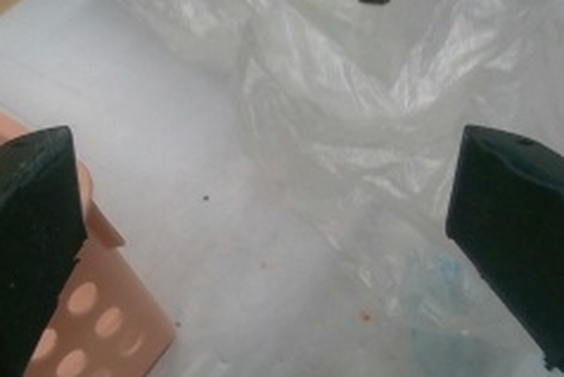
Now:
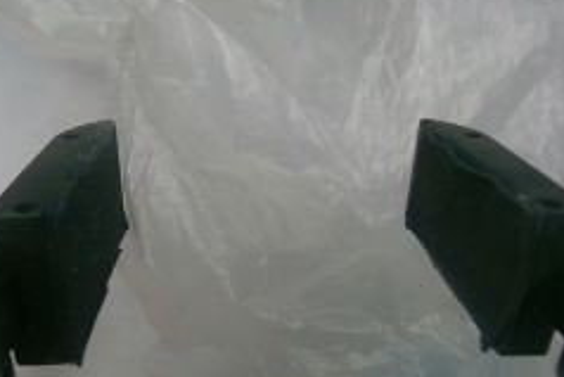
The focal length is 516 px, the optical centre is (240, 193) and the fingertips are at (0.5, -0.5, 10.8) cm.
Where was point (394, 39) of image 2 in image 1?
[434, 34]
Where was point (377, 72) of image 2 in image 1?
[420, 58]
